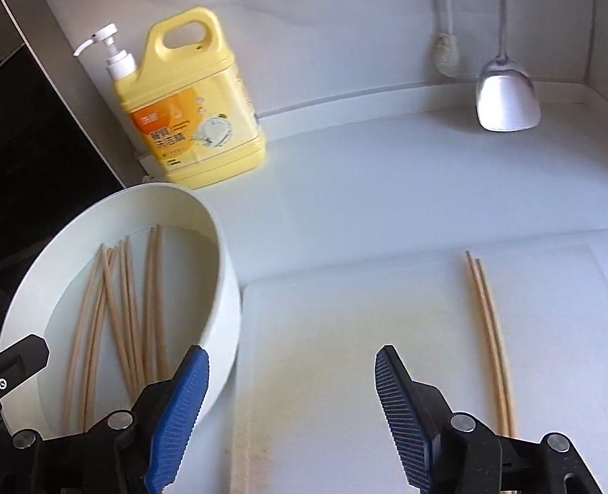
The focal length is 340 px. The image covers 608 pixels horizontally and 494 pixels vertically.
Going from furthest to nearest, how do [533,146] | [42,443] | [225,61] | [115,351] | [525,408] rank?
[533,146]
[225,61]
[115,351]
[525,408]
[42,443]

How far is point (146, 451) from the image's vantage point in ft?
0.20

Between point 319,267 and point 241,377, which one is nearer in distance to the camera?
point 241,377

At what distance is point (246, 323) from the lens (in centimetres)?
28.0

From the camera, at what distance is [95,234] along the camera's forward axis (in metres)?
0.36

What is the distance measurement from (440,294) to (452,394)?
81 millimetres

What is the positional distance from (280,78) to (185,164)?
0.17m

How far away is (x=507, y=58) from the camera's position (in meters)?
0.33

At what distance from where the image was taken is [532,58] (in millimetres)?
371

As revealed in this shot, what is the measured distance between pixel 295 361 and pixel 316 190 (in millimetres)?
198

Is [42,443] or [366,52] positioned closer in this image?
[42,443]

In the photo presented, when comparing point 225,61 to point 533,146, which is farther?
point 533,146

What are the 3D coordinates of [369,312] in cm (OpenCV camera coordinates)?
(5.1, 5.0, 26.1)

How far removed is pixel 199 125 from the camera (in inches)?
14.22

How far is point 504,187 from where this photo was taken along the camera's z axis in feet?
1.05

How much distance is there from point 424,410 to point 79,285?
0.40 m

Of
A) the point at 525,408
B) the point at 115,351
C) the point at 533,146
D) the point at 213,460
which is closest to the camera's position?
the point at 525,408

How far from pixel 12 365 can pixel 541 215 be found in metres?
0.42

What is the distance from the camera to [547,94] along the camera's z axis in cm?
40.1

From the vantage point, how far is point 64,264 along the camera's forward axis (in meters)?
0.34

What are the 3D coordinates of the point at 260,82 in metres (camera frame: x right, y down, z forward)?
(-0.056, -0.217, 0.415)

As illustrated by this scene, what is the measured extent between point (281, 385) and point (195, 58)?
320mm

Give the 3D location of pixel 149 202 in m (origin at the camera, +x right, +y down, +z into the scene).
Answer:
(-0.166, -0.050, 0.345)
